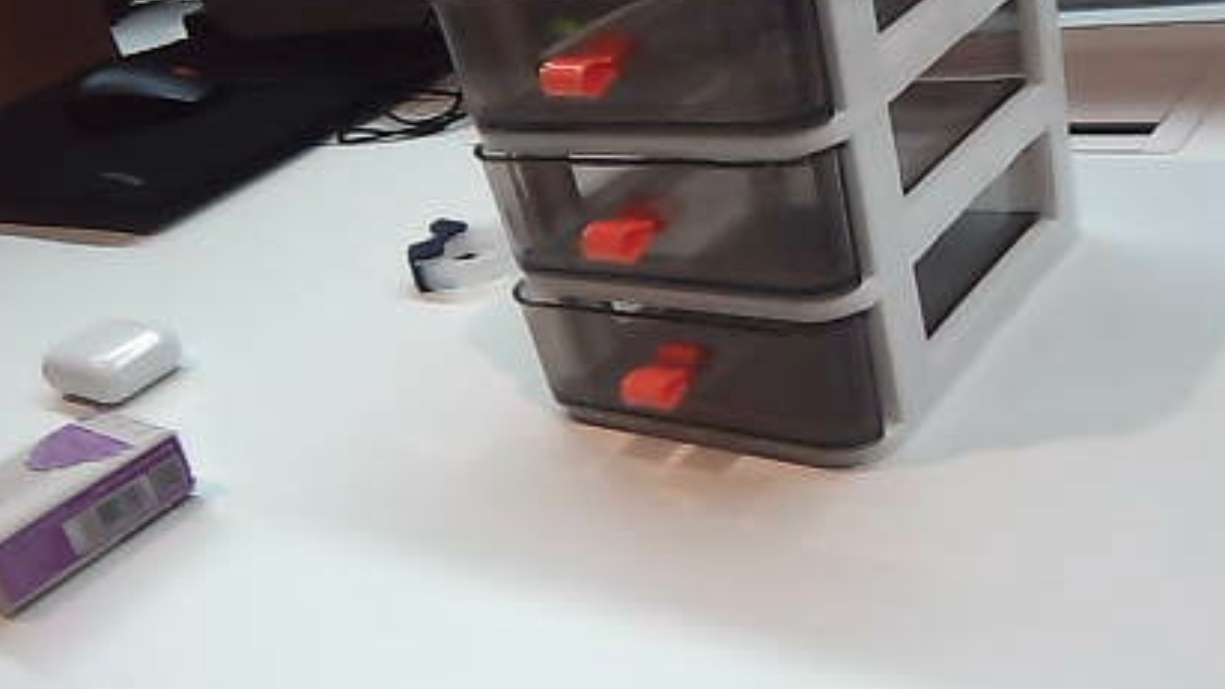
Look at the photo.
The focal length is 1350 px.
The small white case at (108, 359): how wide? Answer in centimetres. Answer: 5.2 cm.
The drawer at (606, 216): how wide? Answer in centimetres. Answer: 3.8 cm.
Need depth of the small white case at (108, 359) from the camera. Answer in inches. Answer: 22.4 in.
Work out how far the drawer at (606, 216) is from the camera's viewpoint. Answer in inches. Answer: 16.3 in.
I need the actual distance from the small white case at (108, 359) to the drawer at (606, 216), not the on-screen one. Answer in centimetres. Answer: 26.6 cm.
